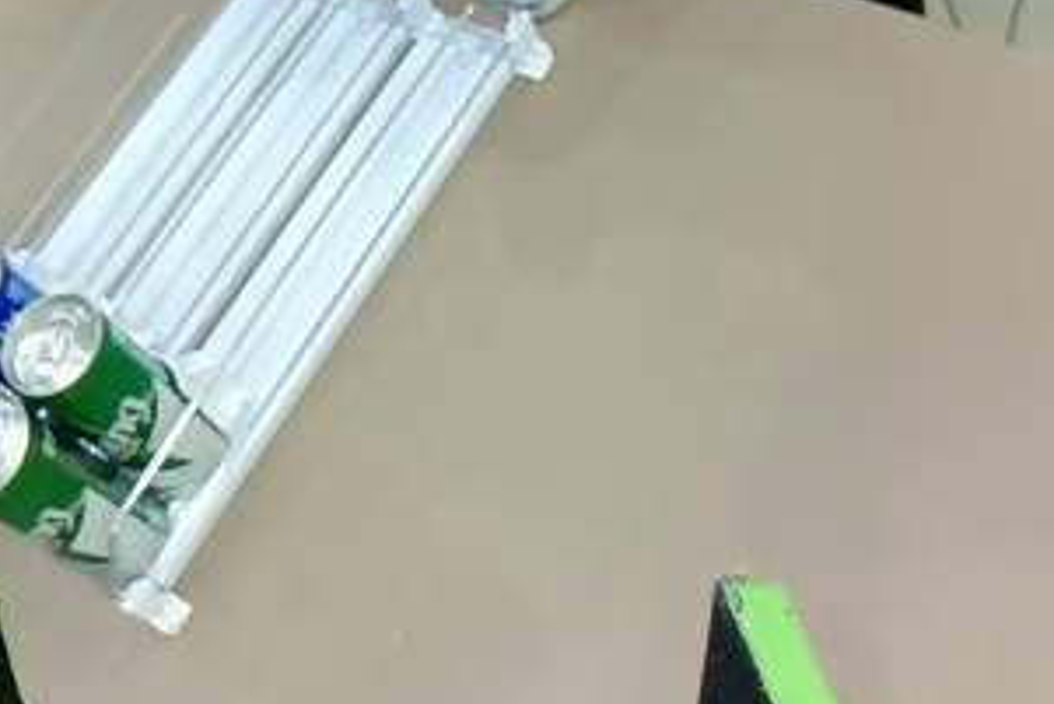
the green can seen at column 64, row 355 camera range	54.3 centimeters
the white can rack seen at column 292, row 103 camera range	75.9 centimeters
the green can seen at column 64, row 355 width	5.0 centimeters
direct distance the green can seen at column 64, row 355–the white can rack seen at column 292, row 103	26.5 centimeters
